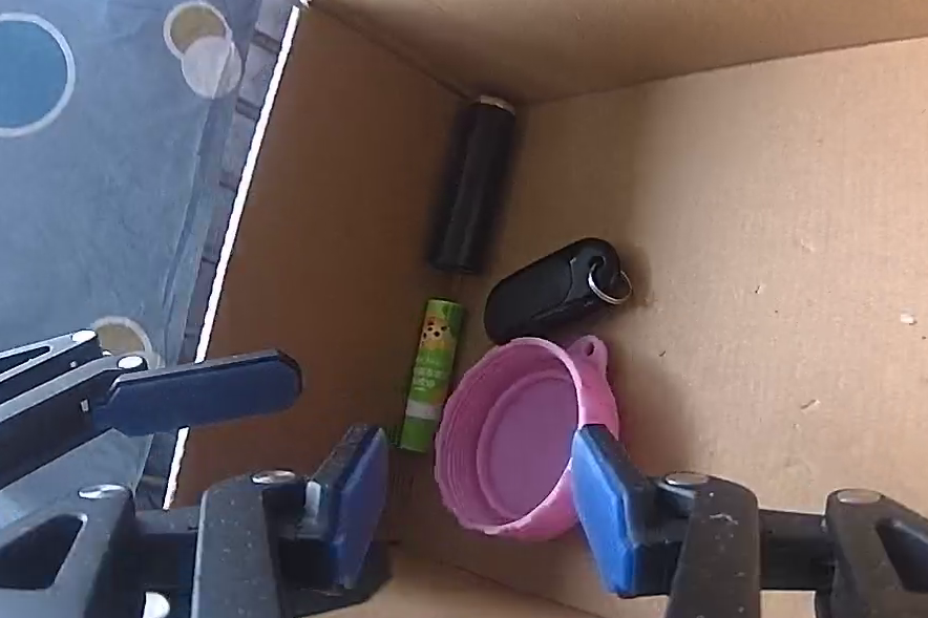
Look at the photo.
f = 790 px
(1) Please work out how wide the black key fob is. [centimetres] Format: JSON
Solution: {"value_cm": 3.0}
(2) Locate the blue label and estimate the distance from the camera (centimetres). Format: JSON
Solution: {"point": null, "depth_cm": null}
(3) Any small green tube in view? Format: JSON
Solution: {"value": true}
